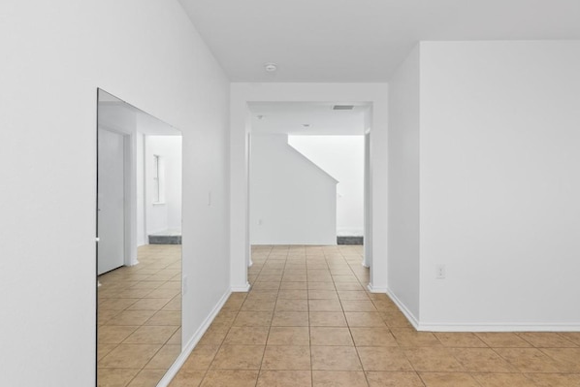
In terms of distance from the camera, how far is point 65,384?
125cm

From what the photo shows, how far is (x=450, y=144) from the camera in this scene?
3.05 m

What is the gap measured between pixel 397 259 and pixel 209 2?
291 cm

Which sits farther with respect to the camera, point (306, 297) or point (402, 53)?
point (306, 297)

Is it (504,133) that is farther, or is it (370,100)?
(370,100)

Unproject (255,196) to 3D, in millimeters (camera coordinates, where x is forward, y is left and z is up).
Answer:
(7924, 748, -65)

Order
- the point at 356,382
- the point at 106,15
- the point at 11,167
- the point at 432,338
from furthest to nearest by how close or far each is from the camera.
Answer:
the point at 432,338 → the point at 356,382 → the point at 106,15 → the point at 11,167

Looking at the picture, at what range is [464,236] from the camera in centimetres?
306

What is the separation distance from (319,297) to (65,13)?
11.4ft

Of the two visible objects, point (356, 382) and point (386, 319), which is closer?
point (356, 382)

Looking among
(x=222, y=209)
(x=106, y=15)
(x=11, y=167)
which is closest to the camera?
(x=11, y=167)

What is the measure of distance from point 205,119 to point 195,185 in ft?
2.10

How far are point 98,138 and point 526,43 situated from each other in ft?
10.9

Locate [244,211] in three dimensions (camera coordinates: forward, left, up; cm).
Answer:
(428, 53, -22)

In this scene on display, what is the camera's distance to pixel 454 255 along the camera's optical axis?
3.06 m

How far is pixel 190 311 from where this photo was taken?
2.69m

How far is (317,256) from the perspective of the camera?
6544 mm

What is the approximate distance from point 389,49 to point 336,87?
3.47 feet

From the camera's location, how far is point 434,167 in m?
3.05

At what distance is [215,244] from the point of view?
3.45m

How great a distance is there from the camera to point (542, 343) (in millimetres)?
2761

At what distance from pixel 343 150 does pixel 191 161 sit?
7728 millimetres

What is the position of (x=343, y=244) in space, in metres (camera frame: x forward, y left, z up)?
(7.96, -1.19, -1.13)
